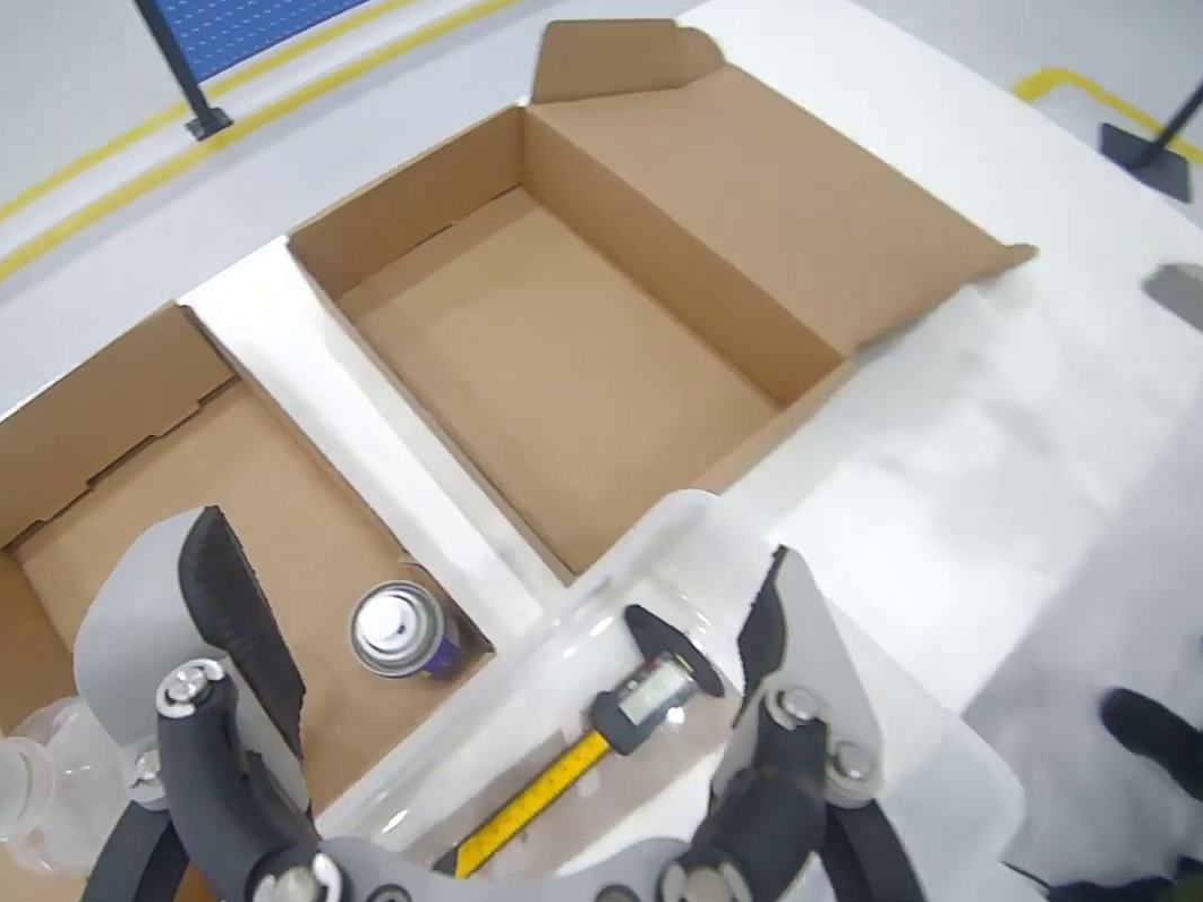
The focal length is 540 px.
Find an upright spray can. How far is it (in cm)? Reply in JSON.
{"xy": [397, 631], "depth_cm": 22.6}
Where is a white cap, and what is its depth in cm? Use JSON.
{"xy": [6, 790], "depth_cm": 14.9}
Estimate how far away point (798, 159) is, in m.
0.443
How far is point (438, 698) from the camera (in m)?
0.322
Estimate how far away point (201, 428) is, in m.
0.387
